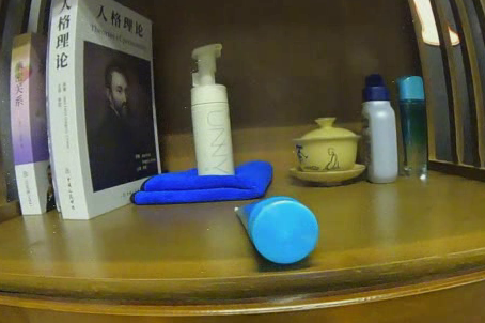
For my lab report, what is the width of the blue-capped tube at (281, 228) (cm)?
3.1 centimetres or so.
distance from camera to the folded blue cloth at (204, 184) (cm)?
Roughly 34.6 centimetres.
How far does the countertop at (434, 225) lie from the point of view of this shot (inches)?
Somewhere near 7.9 inches.
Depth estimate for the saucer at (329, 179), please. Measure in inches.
It's roughly 14.6 inches from the lens.
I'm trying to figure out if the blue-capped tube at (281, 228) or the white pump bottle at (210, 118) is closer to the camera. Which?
It looks like the blue-capped tube is nearer.
